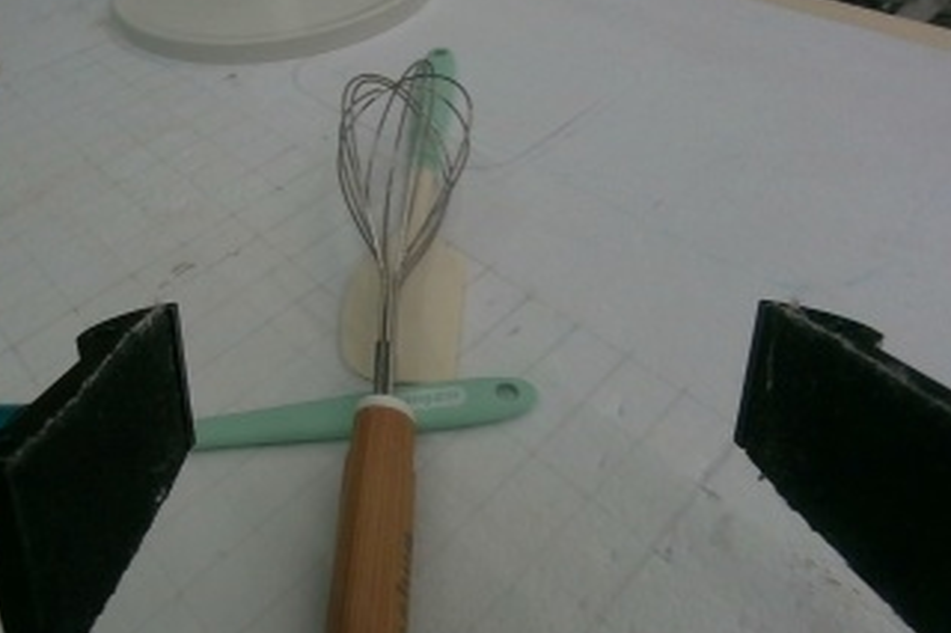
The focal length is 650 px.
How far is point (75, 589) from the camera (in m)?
0.07
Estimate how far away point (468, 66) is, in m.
0.33
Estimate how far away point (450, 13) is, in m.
0.37
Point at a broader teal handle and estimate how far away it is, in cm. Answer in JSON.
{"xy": [476, 402], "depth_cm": 18.8}
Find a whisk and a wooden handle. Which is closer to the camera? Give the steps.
Whisk: at (405, 114), depth ~ 30.4 cm
Wooden handle: at (367, 628), depth ~ 13.5 cm
Compare the depths: 13.5 < 30.4
Closer to the camera: wooden handle
